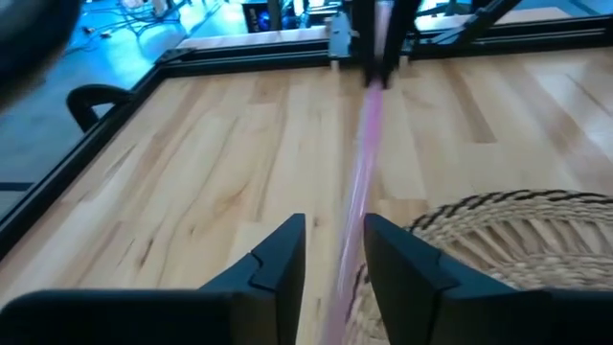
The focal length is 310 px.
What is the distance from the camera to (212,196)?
33.3cm

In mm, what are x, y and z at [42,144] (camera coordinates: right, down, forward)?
(-1804, -212, 2078)

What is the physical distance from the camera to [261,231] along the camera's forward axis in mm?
292

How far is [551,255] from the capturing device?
0.238 m

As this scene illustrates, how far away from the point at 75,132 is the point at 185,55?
2077mm

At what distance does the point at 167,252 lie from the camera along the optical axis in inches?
11.31

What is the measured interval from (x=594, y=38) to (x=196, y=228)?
24.33 inches

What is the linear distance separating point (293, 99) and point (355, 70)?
12.2 cm

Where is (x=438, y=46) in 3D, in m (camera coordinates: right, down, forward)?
(0.206, -0.205, 0.490)

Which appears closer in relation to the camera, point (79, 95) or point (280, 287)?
point (280, 287)

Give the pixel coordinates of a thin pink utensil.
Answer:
(359, 182)

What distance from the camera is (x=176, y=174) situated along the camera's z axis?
36.7cm

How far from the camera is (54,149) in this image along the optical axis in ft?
6.640

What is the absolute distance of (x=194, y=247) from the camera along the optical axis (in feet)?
0.942

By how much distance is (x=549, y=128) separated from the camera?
1.140ft

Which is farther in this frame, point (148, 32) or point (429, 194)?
point (148, 32)

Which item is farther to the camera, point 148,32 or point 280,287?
point 148,32

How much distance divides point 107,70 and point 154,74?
114.28 inches
